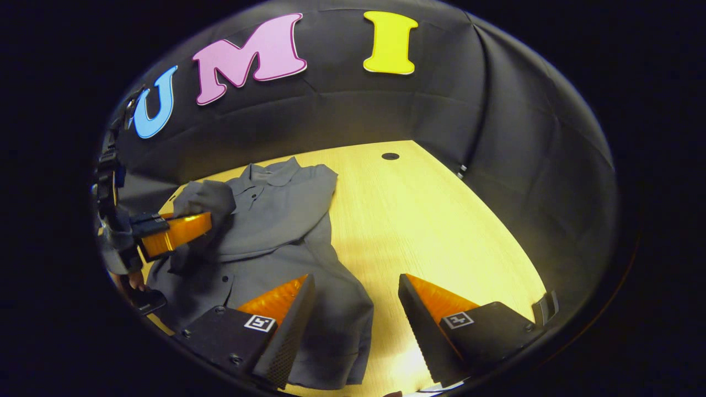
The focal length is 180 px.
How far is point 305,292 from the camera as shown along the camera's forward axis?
11.0 centimetres

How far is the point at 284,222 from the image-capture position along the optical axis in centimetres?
28.0

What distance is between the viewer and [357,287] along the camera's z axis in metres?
0.207

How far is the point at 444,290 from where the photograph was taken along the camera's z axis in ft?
0.329

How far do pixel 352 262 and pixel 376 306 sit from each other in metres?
0.085

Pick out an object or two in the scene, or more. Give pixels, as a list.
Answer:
- sleeve [207,198]

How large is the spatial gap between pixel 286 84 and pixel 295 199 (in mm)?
399

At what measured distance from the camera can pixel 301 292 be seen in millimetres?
107

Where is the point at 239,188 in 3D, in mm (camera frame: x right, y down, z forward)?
(-345, -51, 453)

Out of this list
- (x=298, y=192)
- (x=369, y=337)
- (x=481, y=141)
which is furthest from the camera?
(x=481, y=141)

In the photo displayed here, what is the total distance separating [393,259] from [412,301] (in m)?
0.155

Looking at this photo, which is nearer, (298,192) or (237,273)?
(237,273)

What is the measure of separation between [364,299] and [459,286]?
0.443 ft

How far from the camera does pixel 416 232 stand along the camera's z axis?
28.8cm

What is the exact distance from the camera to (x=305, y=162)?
552mm

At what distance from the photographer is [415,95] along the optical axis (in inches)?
19.41

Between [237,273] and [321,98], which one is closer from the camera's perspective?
[237,273]

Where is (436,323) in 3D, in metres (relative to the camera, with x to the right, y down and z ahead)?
(0.043, 0.071, 0.065)
